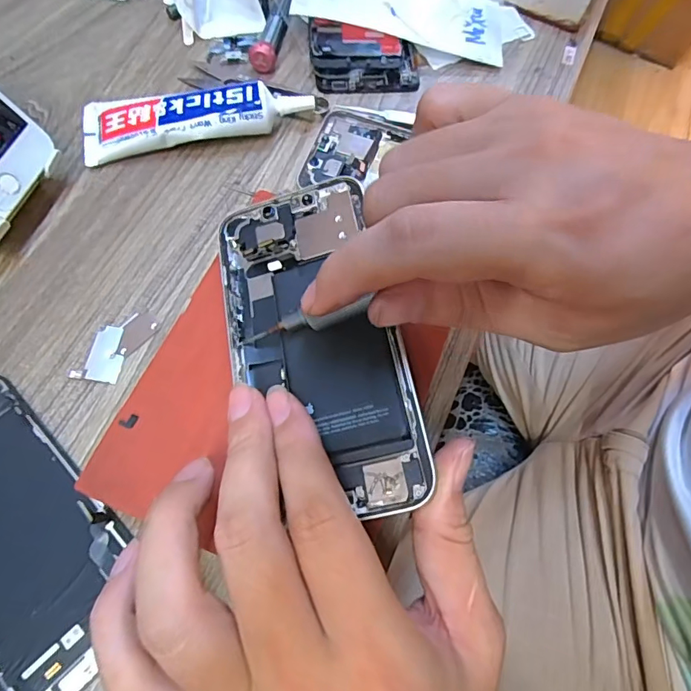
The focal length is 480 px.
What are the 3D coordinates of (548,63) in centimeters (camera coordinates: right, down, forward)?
(15.0, -20.8, 35.3)

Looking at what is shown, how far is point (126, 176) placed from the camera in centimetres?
29.2

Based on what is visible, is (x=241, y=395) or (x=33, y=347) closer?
(x=241, y=395)

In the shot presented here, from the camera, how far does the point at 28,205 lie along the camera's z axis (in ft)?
0.913

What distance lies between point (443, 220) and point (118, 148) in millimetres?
236

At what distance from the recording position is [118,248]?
27.3cm

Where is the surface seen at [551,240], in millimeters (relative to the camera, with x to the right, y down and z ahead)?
(59, -30, 137)

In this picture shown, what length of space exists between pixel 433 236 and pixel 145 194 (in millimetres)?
217

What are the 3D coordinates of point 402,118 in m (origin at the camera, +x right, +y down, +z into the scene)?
(0.037, -0.149, 0.315)

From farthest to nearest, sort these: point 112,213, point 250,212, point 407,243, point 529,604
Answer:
point 529,604 → point 112,213 → point 250,212 → point 407,243

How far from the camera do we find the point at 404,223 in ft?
0.456

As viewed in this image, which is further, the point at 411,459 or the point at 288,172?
the point at 288,172

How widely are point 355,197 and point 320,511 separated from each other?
13.5cm

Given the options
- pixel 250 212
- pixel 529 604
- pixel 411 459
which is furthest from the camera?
pixel 529 604

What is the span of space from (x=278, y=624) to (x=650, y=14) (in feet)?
6.077

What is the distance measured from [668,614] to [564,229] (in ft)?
0.951

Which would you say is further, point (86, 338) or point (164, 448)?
point (86, 338)

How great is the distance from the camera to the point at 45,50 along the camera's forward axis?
332 mm

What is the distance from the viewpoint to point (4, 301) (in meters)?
0.256

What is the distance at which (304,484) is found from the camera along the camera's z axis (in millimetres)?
159

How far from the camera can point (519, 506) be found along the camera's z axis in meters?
0.408

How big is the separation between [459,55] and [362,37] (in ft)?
0.232

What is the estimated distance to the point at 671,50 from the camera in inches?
57.95
